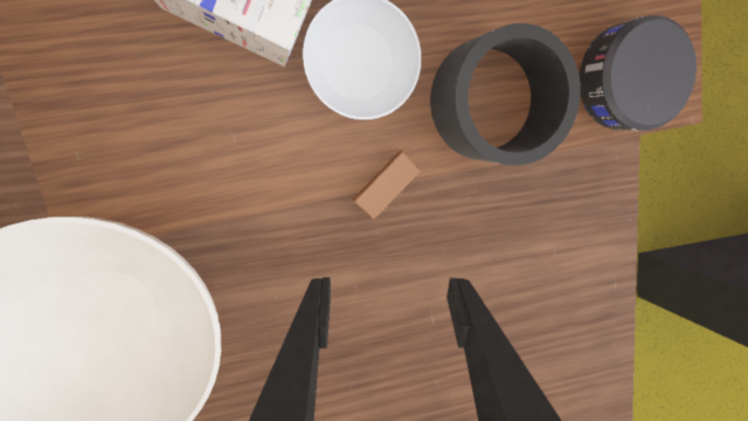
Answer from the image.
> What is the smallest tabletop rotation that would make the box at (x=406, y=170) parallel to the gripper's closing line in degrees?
45
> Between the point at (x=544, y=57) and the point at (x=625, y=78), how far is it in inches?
3
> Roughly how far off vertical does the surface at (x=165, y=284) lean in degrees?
54
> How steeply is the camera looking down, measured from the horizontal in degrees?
73
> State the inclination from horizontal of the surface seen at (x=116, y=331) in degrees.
0
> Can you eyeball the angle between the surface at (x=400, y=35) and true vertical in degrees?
32
